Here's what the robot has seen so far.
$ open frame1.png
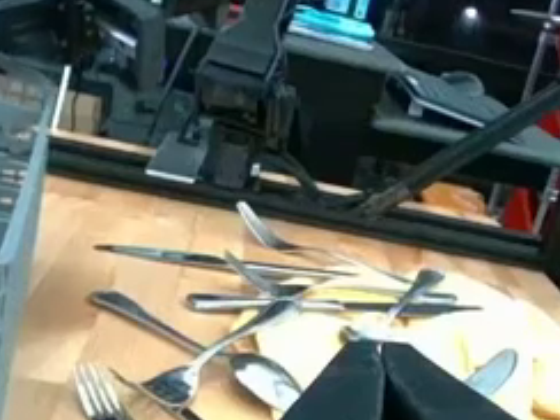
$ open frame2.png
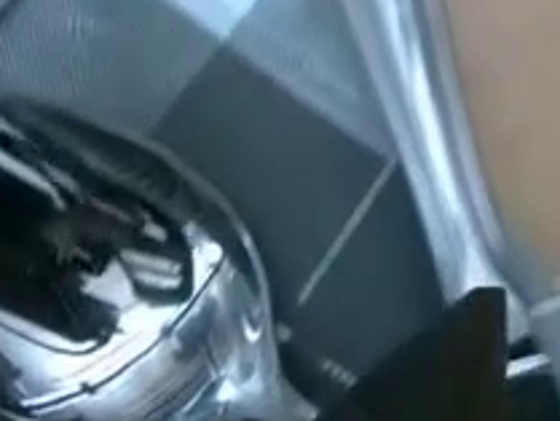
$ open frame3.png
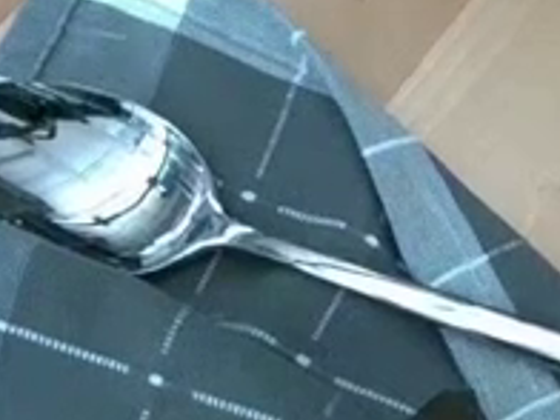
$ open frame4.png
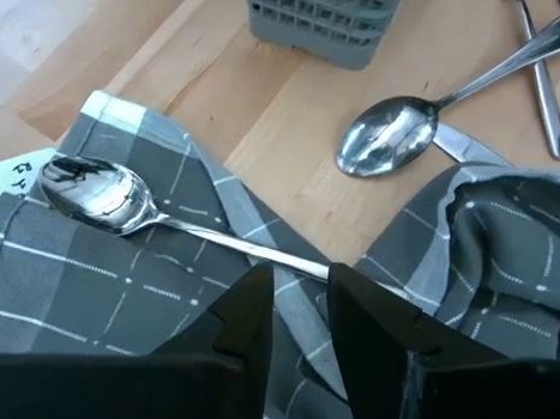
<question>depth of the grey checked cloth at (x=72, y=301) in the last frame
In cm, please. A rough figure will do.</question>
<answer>17</answer>
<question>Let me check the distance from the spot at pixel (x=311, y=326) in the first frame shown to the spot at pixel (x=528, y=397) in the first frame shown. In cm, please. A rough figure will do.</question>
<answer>15</answer>
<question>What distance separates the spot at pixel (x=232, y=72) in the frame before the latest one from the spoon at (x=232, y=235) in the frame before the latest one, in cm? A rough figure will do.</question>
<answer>4</answer>
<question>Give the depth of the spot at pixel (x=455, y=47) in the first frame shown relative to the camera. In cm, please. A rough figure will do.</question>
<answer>338</answer>
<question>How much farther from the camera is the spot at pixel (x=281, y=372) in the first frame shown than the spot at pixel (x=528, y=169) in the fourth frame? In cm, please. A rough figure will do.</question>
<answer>27</answer>
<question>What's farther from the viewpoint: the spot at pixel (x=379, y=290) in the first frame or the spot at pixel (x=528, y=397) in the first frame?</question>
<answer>spot at pixel (x=379, y=290) in the first frame</answer>
